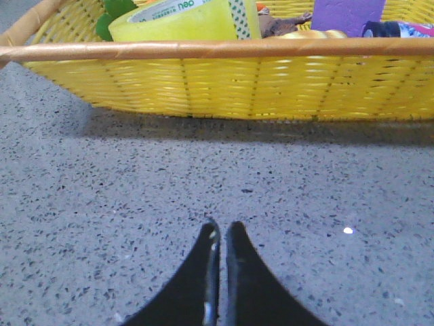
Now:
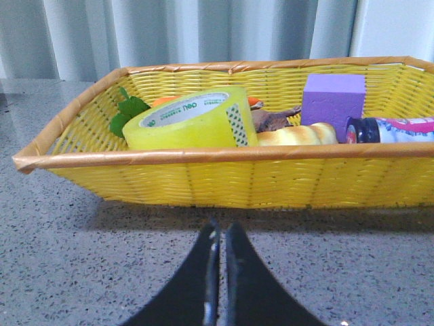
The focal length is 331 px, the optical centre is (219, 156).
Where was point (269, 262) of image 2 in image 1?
[270, 171]
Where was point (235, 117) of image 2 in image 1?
[239, 11]
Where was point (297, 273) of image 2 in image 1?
[299, 182]
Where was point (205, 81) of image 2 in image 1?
out of view
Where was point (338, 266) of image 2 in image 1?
[343, 176]
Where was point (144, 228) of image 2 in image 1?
[136, 137]
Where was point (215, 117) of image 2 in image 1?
[215, 8]
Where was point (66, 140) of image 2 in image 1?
[45, 37]
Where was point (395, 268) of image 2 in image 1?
[403, 180]
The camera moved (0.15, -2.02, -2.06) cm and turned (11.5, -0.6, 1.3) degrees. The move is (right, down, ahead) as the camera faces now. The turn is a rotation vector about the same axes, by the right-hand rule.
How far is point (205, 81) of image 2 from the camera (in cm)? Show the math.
Same point in image 1: out of view, so can't triangulate
Depth by eye ≈ 46.8 cm
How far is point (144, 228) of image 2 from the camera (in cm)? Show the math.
Same point in image 1: (136, 137)
Lens distortion: small
With the camera's turn undone = (136, 137) rotated by (-11.5, 0.6, -1.3) degrees = (139, 206)
Shift in y = 206 − 228 = -22 px
Pixels from centre = 206 − 156 = 50 px
Depth = (focal length × move down − pixels from centre × move ahead) ÷ shift = (331 × (-2.02) − 50 × (-2.06)) ÷ (-22) = (-668.62 − (-103)) ÷ (-22) = -565.62 ÷ (-22) = 25.7 cm
